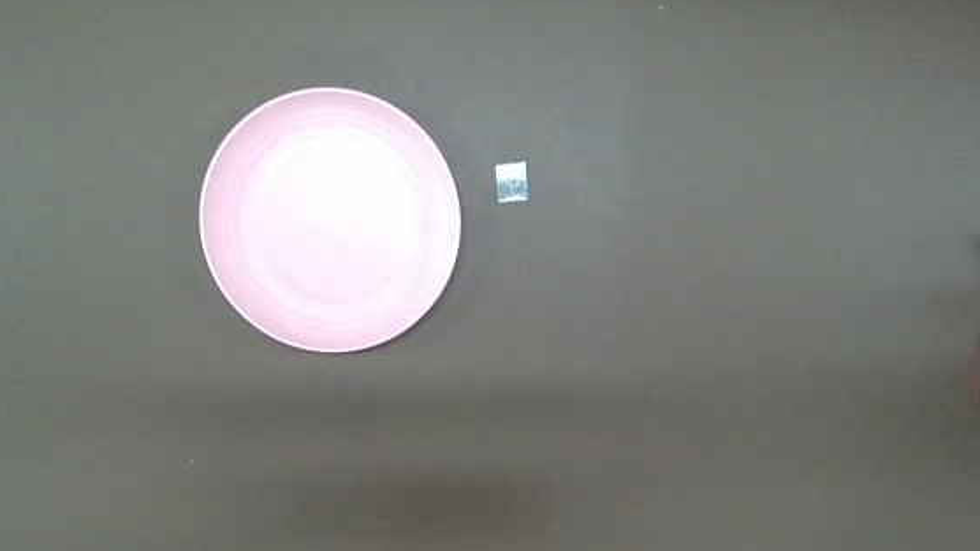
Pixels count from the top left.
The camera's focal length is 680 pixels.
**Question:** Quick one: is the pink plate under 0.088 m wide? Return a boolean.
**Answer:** false

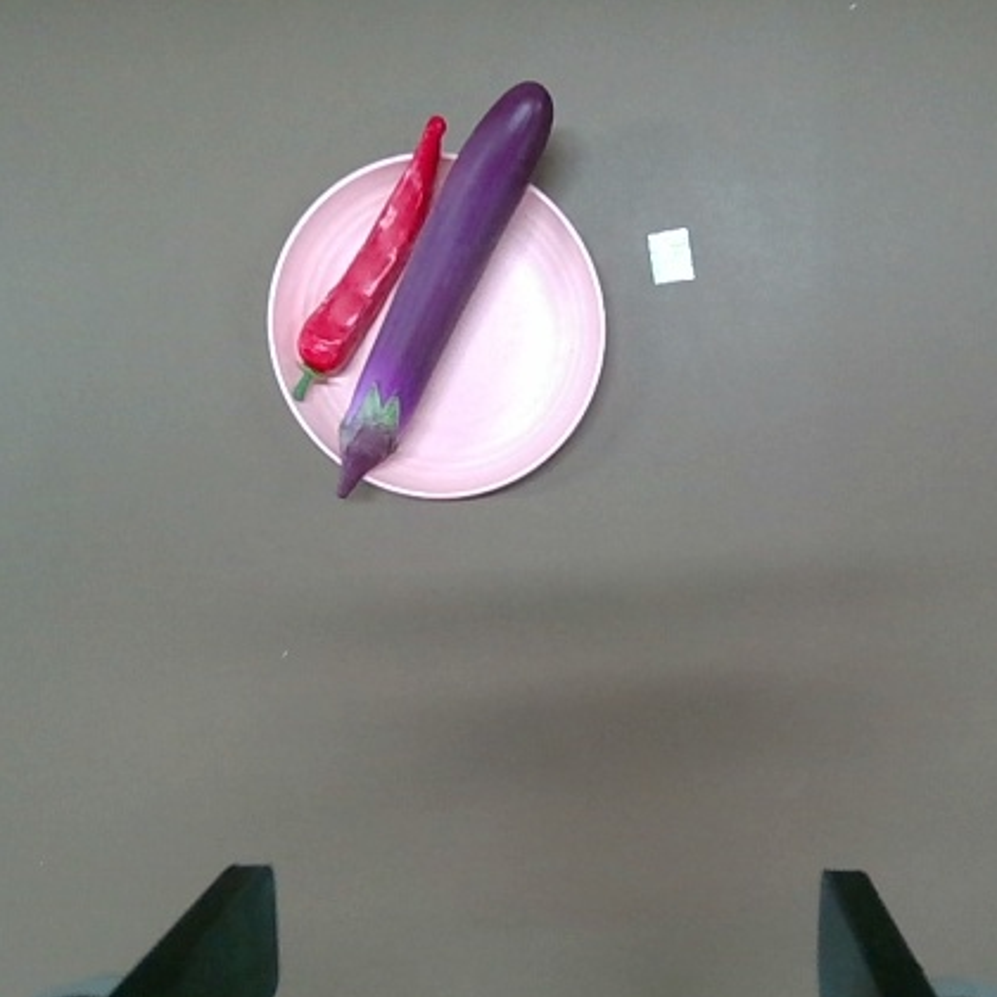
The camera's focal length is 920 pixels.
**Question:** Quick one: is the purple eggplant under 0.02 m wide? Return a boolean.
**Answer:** false

